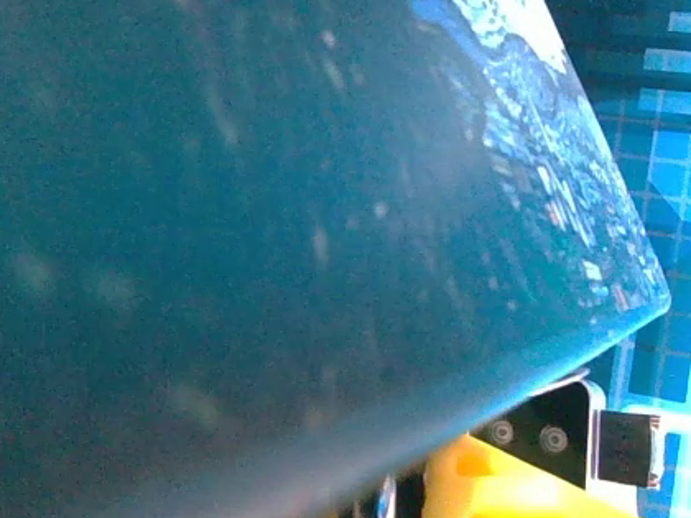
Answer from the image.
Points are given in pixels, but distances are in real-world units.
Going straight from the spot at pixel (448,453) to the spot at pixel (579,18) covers 68.7 cm.
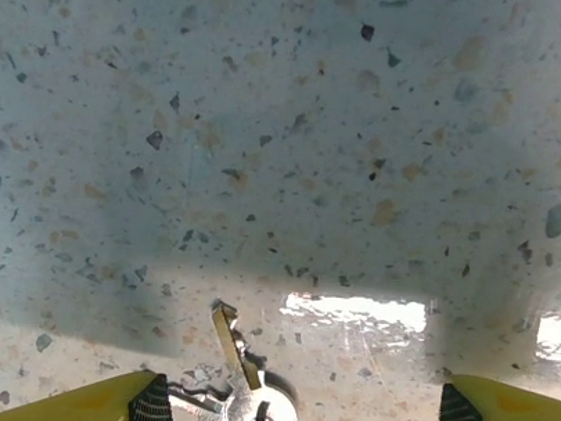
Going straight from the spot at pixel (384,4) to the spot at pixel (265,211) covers 3.6 cm.
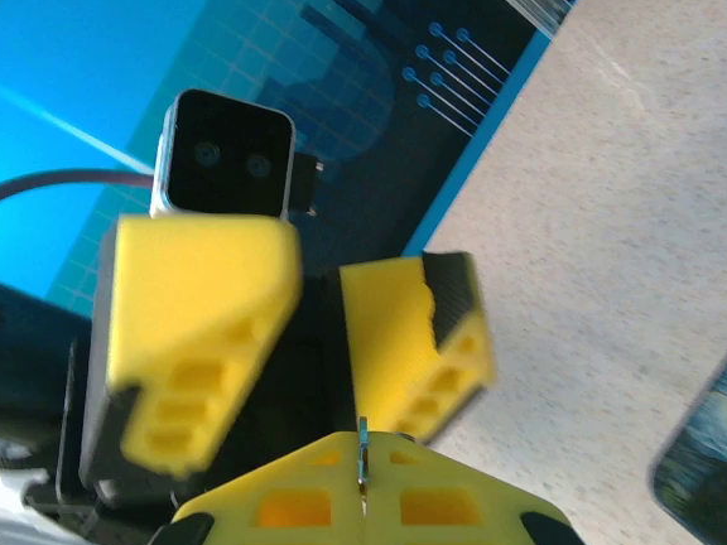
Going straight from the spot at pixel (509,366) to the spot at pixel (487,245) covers 17.1 cm.
